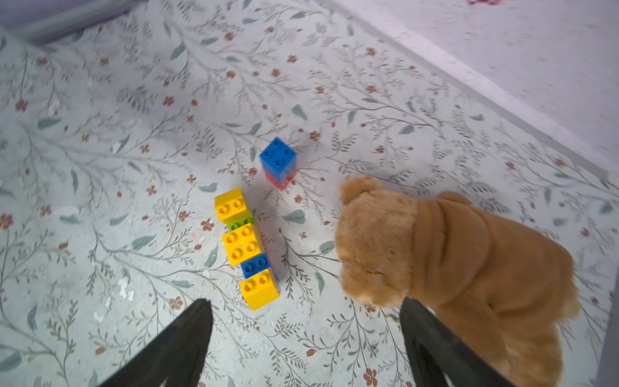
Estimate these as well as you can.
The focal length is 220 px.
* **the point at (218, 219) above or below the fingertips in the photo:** above
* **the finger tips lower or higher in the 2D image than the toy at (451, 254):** lower
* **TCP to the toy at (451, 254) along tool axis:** 9.6 cm
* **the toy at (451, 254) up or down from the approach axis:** down
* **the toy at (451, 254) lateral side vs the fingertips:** right
